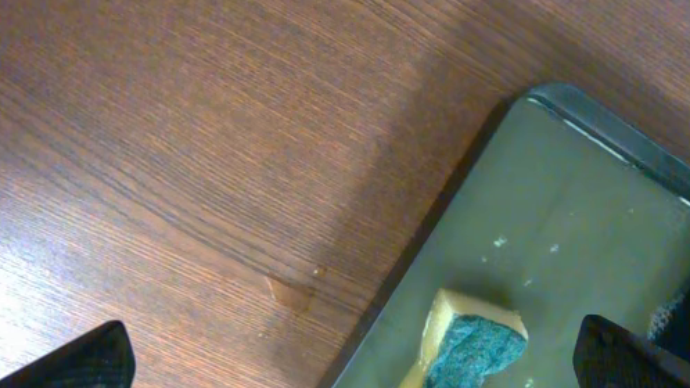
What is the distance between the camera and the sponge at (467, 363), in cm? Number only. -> 25.9
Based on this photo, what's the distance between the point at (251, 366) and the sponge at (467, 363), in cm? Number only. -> 13.3
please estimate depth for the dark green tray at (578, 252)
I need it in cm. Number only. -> 27.9
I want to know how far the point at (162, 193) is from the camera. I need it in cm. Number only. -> 26.2
